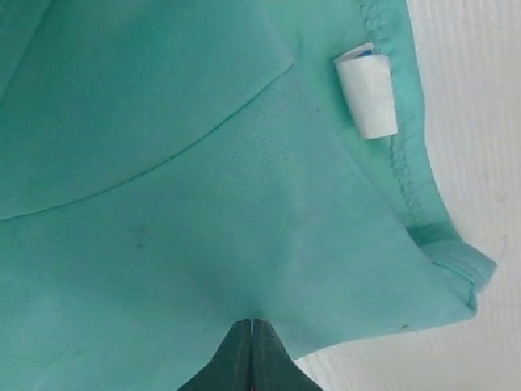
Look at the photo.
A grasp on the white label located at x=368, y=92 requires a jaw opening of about 1.5 cm.
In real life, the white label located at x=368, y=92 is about 3.0 cm long.
